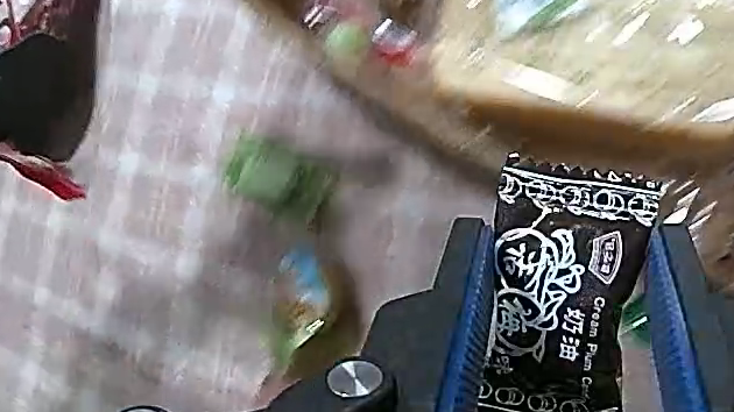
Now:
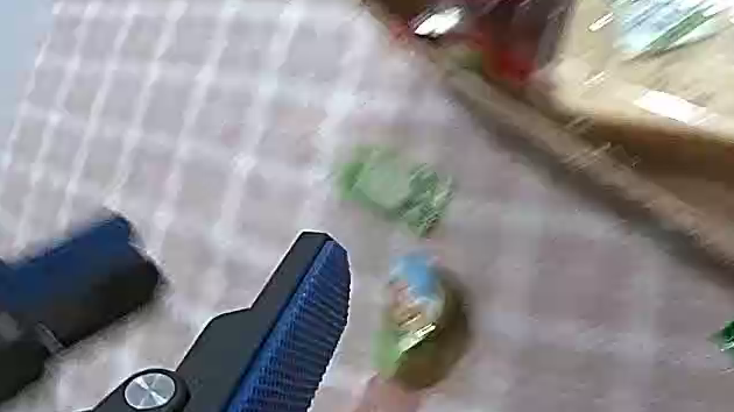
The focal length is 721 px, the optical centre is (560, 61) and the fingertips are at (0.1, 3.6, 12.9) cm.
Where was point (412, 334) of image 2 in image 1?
[303, 330]
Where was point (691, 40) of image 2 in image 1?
[570, 15]
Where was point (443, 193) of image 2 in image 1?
[327, 183]
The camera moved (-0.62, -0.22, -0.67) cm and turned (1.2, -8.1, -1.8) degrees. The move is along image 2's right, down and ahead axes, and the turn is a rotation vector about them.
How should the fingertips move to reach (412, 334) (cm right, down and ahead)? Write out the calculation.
In image 1: (303, 330)
Lens distortion: too large to triangulate
Depth by eye ~ 22.9 cm
Right of the camera ~ -5.0 cm
Down from the camera ~ 9.3 cm
Offset = (right, down, depth) - fingertips = (-5.0, 9.3, 22.9) - (0.1, 3.6, 12.9) = (-5.1, 5.7, 10.0) cm
Would the fingertips close on that exact spot? no
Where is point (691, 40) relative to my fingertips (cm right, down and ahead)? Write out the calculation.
In image 1: (570, 15)
Lens distortion: small
Corrected for the turn = (570, 15) rotated by (-1.2, 8.1, 1.8) degrees = (674, 32)
Shift in x = 674 - 691 = -17 px
Pixels from centre = 674 - 560 = 114 px
Depth = (focal length * move right - pixels from centre * move ahead) / shift = (721 * (-0.62) - 114 * (-0.67)) / (-17) = (-447.02 - (-76.38)) / (-17) = -370.64 / (-17) = 21.8 cm
Right of the camera = (x - centre x) * depth / focal length = (691 - 560) * 21.8 / 721 = 4.0 cm
Down from the camera = (y - centre y) * depth / focal length = (40 - 61) * 21.8 / 721 = -0.6 cm
Offset = (right, down, depth) - fingertips = (4.0, -0.6, 21.8) - (0.1, 3.6, 12.9) = (3.9, -4.2, 8.9) cm
Would the fingertips close on that exact spot? no
